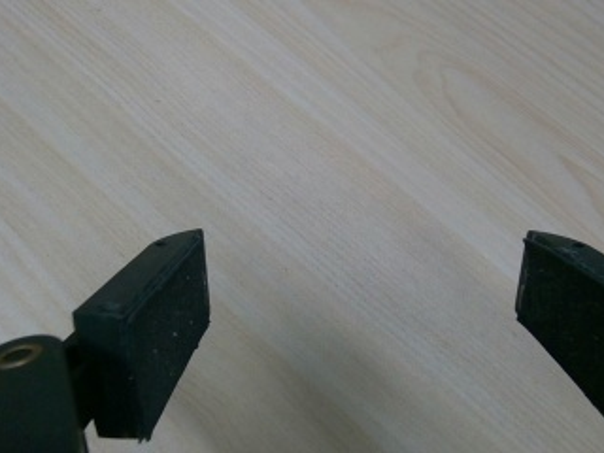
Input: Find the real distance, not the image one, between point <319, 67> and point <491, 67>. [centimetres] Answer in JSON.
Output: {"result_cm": 8.8}
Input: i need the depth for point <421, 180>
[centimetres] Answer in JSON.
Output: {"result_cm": 17.0}
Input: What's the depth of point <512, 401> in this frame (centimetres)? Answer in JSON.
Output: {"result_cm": 14.2}
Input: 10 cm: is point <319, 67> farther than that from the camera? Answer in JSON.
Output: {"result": true}
